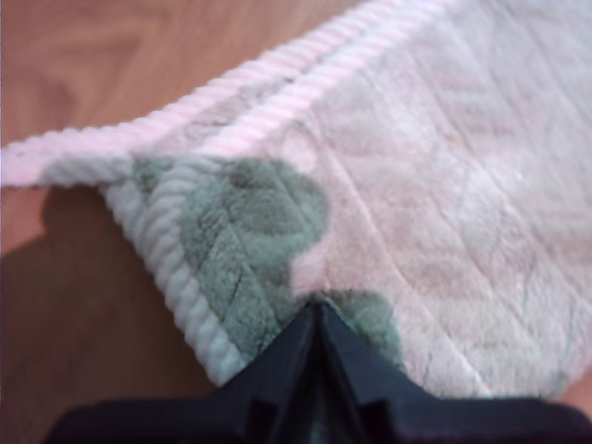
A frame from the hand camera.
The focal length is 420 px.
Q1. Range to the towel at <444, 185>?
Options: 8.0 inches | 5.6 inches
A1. 5.6 inches

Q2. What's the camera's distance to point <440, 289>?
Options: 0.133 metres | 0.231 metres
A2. 0.133 metres

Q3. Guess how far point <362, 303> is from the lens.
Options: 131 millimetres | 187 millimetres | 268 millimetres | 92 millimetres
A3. 131 millimetres

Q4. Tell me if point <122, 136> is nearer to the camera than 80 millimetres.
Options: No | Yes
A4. No

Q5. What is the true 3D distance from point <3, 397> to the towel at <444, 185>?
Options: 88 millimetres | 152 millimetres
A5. 152 millimetres

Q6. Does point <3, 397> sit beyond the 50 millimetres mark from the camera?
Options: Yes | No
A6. Yes

